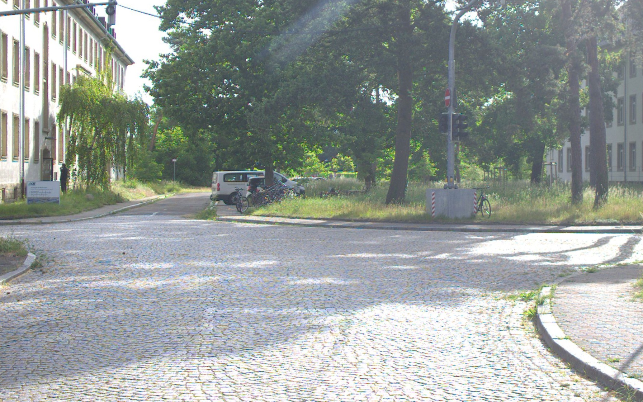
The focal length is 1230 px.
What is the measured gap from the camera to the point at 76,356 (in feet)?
34.3

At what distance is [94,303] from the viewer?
48.4ft

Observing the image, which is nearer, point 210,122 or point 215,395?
point 215,395

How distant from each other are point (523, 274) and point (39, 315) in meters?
8.83

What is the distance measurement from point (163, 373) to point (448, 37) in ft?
111

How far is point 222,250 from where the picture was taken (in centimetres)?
2422

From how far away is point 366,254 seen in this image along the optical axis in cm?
2386

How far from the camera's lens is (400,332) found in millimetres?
12318

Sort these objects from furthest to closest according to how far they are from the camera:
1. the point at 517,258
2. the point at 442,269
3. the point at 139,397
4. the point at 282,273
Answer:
the point at 517,258
the point at 442,269
the point at 282,273
the point at 139,397

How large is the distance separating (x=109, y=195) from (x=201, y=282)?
45545mm

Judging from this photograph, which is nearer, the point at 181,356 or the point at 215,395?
the point at 215,395

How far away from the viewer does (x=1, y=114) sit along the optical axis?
2021 inches

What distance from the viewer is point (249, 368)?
9624 millimetres

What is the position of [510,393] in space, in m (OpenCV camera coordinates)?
(1.39, 1.41, 9.03)

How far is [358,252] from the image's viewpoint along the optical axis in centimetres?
2429

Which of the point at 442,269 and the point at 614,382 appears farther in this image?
the point at 442,269

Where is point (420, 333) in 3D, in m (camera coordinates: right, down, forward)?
(1.00, 1.32, 12.31)

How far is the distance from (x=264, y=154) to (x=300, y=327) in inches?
1824

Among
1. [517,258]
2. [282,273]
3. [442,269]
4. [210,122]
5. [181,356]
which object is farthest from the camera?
[210,122]

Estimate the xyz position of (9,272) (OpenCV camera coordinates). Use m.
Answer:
(-4.75, 1.09, 18.73)

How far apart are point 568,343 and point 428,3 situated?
3464cm

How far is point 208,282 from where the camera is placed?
17432mm

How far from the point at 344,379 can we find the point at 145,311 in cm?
502
